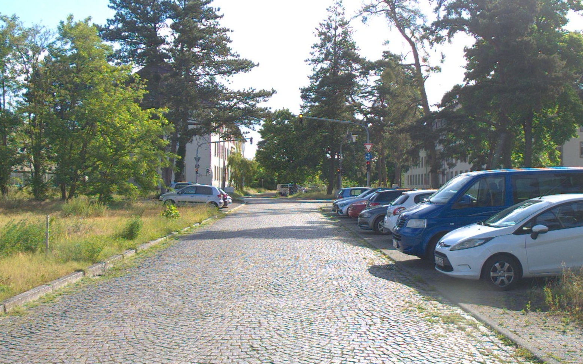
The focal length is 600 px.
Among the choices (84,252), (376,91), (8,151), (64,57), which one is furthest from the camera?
(376,91)

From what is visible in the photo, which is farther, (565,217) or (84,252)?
(84,252)

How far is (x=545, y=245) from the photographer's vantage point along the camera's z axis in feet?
31.8

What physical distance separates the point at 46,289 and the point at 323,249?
716cm

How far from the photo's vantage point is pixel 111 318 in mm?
7079

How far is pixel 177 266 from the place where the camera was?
11.8 meters

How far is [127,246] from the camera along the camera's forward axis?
14.3 m

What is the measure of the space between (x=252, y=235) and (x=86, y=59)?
18.2m

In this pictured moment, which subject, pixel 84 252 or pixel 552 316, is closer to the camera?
pixel 552 316

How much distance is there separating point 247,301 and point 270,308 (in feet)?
1.59

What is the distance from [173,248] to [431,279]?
7124 mm

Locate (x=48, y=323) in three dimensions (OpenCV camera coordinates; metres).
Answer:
(-2.74, 1.53, 6.83)

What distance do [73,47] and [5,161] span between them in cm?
716

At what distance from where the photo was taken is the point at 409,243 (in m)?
12.3

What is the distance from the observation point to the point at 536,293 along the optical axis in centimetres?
888

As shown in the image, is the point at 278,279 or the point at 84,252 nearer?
the point at 278,279

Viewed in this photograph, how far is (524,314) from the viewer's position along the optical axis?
773 centimetres

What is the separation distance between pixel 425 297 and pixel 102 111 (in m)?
26.5

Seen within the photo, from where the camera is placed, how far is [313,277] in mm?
10311

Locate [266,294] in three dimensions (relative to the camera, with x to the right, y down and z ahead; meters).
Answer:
(-0.36, 1.53, 8.56)

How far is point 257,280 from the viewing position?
31.9 ft

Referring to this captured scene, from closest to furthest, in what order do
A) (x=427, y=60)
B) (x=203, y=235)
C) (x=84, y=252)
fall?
1. (x=84, y=252)
2. (x=203, y=235)
3. (x=427, y=60)

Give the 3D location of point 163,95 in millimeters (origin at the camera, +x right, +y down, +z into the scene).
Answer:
(-10965, -7075, 51770)
